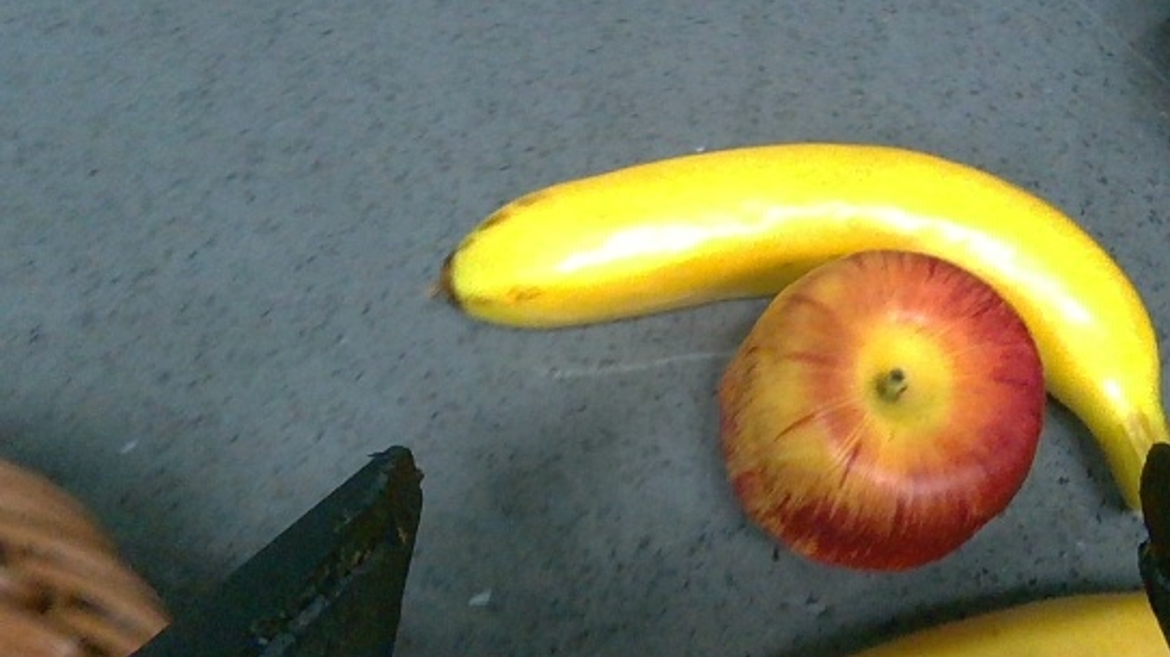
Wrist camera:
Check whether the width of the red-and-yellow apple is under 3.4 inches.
yes
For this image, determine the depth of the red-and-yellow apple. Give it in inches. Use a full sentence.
The z-distance from the camera to the red-and-yellow apple is 7 inches.
